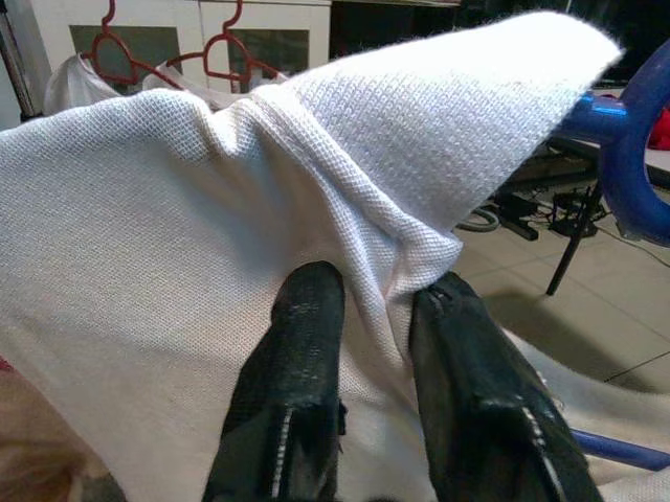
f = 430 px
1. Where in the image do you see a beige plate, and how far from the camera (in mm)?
I can't tell, because I don't see any beige plate.
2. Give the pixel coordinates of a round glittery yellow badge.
I can't spot any round glittery yellow badge.
